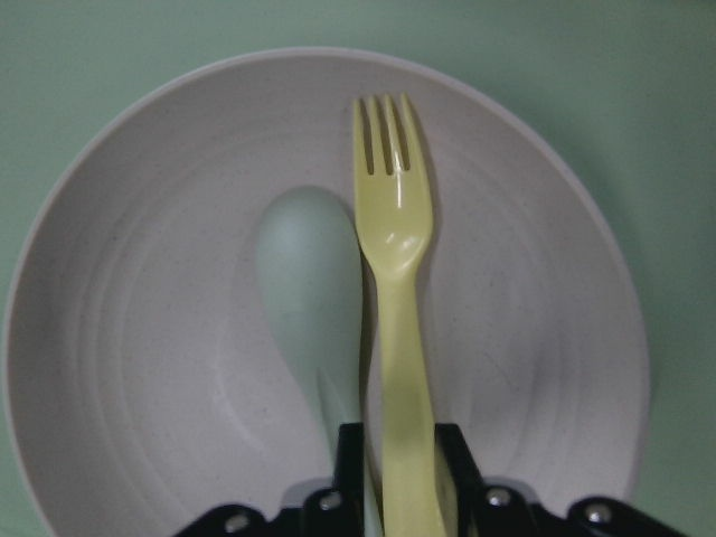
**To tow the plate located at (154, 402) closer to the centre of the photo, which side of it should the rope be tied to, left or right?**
right

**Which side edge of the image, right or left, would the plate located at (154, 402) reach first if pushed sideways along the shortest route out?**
left

